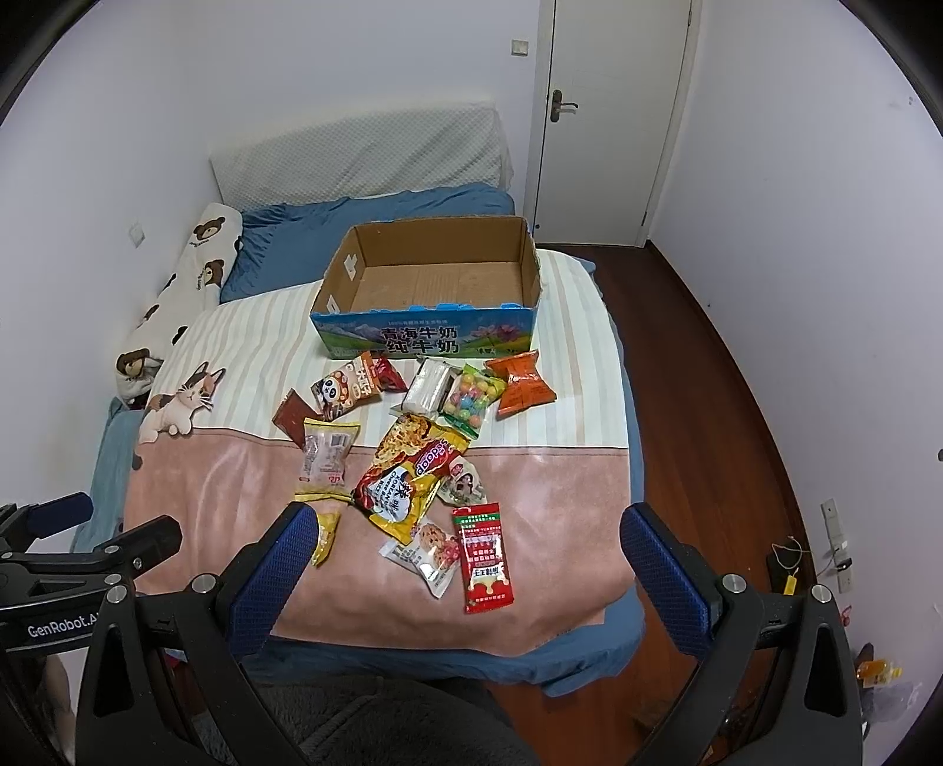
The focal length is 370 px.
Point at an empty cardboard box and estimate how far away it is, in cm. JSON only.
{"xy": [425, 336], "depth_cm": 53.5}
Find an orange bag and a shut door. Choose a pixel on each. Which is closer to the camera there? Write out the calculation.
Orange bag: pixel (522, 392), depth ≈ 51.8 cm
Shut door: pixel (613, 118), depth ≈ 131.4 cm
Depths: 51.8 < 131.4
Closer to the camera: orange bag
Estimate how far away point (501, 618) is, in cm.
38.8
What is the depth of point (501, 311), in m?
0.483
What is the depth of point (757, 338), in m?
1.254
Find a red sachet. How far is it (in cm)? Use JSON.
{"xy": [485, 557], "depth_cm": 40.9}
